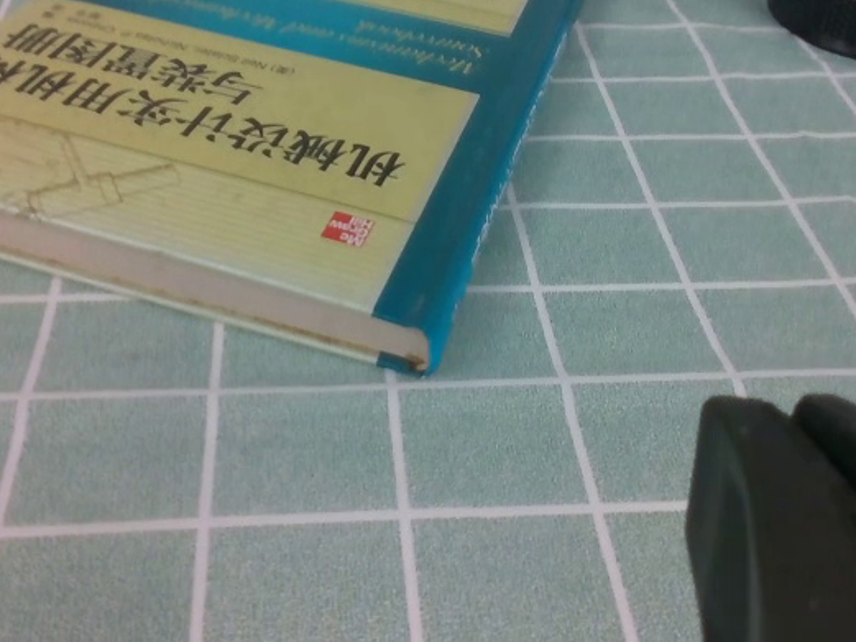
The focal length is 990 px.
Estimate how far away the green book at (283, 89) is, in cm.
38.3
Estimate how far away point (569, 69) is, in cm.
43.1
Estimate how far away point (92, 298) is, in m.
0.31
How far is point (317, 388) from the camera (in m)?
0.29
